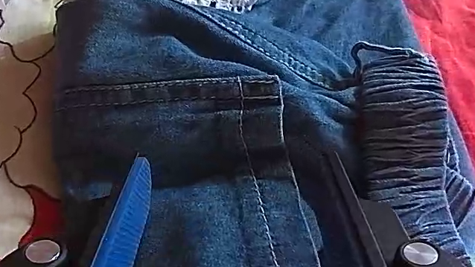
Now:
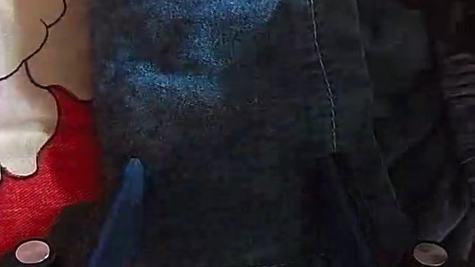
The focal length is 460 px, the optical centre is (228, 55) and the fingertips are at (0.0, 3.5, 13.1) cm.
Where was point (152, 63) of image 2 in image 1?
[108, 177]
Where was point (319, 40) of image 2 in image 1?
[250, 156]
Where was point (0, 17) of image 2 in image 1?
out of view
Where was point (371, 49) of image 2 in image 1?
[297, 161]
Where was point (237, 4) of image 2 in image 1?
[174, 132]
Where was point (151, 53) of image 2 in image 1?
[107, 169]
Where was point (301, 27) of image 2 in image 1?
[233, 147]
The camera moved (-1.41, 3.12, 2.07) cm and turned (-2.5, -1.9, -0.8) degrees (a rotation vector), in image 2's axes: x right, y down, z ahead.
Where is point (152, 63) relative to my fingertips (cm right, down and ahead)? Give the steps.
In image 1: (108, 177)
Lens distortion: too large to triangulate
Depth by eye ≈ 12.8 cm
Right of the camera = (x - centre x) · depth / focal length = (152 - 228) · 12.8 / 460 = -2.1 cm
Down from the camera = (y - centre y) · depth / focal length = (63 - 55) · 12.8 / 460 = 0.2 cm
Offset = (right, down, depth) - fingertips = (-2.1, 0.2, 12.8) - (0.0, 3.5, 13.1) = (-2.1, -3.3, -0.3) cm
Between the fingers? no
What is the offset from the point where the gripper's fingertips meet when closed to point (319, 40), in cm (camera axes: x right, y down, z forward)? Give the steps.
In image 1: (250, 156)
Lens distortion: small
Corrected for the turn = (250, 156) rotated by (2.5, 1.9, 0.8) degrees = (264, 136)
Parallax in y = 136 - 40 = 96 px
Pixels from centre = 136 - 55 = 81 px
Depth = (focal length · move down - pixels from centre · move ahead) / parallax = (460 · 3.12 - 81 · 2.07) / 96 = (1435.2 - 167.67) / 96 = 1267.53 / 96 = 13.2 cm
Right of the camera = (x - centre x) · depth / focal length = (319 - 228) · 13.2 / 460 = 2.6 cm
Down from the camera = (y - centre y) · depth / focal length = (40 - 55) · 13.2 / 460 = -0.4 cm
Offset = (right, down, depth) - fingertips = (2.6, -0.4, 13.2) - (0.0, 3.5, 13.1) = (2.6, -3.9, 0.1) cm
Between the fingers? no
